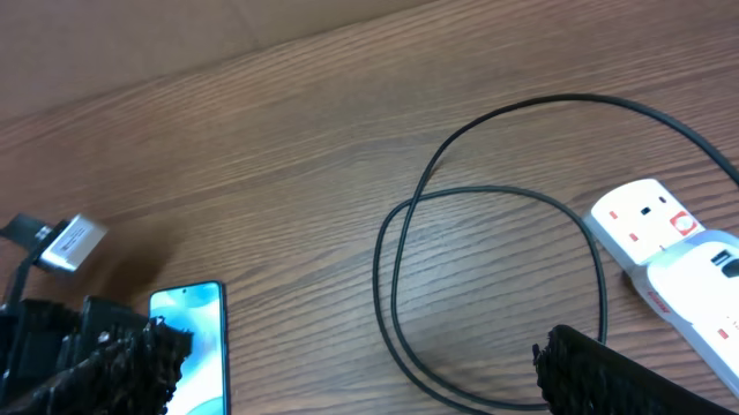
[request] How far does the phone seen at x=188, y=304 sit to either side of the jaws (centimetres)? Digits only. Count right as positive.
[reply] -16.9
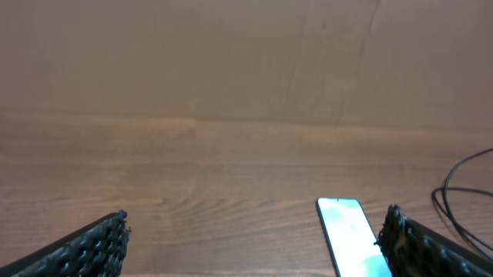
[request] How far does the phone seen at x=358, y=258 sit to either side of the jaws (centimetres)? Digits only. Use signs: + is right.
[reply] +15.6
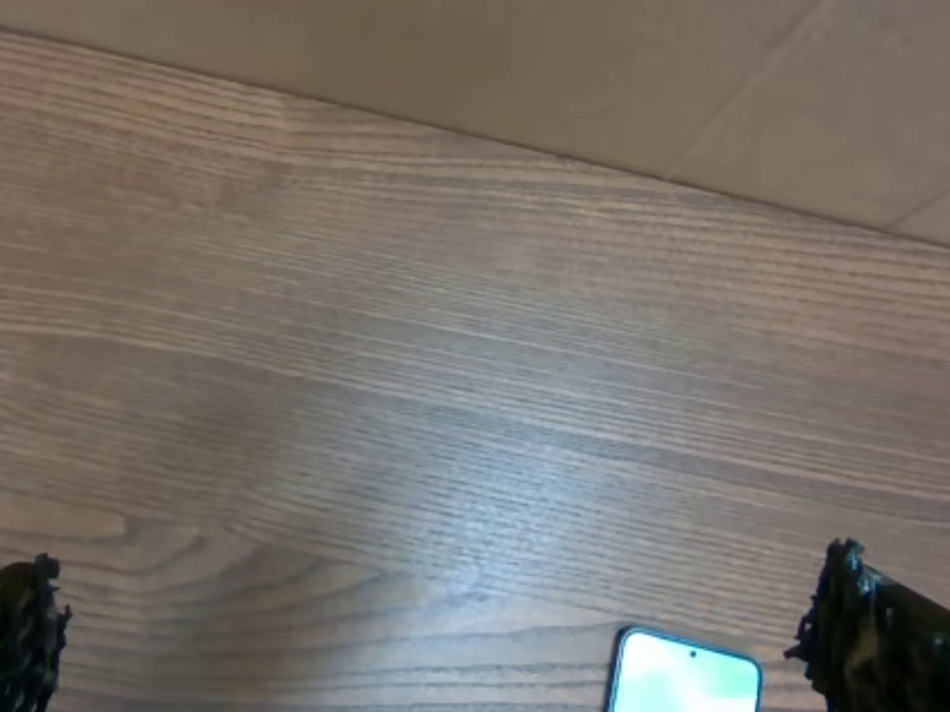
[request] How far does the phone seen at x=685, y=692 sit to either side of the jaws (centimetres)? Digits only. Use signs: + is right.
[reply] +13.9
